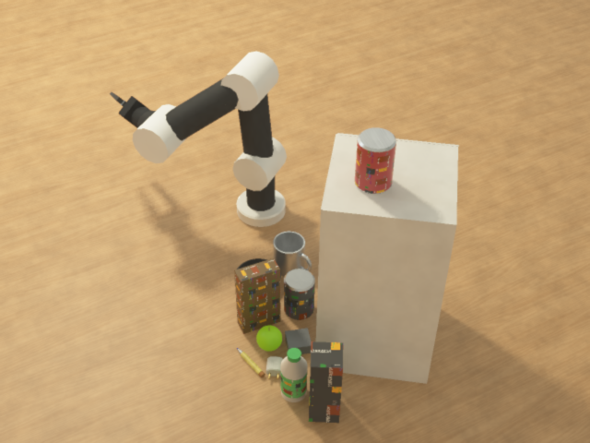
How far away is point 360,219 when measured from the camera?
1.585 metres

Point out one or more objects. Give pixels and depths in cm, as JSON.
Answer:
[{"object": "mug", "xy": [290, 246], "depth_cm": 216.5}, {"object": "can", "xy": [299, 293], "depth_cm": 195.6}]

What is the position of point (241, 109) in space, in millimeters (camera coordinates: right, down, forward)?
(-131, -273, 2031)

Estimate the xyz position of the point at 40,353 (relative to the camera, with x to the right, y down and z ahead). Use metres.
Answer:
(-0.594, 0.308, 1.943)

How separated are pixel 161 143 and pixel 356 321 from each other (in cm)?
64.3

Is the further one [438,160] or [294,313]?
[294,313]

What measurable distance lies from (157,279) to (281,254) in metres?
0.326

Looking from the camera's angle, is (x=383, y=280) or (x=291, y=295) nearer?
(x=383, y=280)

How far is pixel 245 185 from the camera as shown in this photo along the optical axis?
219.2cm

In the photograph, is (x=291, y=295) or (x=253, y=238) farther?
(x=253, y=238)

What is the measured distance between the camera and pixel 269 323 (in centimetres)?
200.6

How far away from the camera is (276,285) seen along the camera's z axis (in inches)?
75.83

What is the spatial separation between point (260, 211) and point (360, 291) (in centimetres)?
61.2

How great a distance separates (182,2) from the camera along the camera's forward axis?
3.188 m

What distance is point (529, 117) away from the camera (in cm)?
264.9

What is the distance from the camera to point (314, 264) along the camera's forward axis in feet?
7.099

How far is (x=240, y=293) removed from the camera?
1.904 metres

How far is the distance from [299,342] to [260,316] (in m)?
0.114
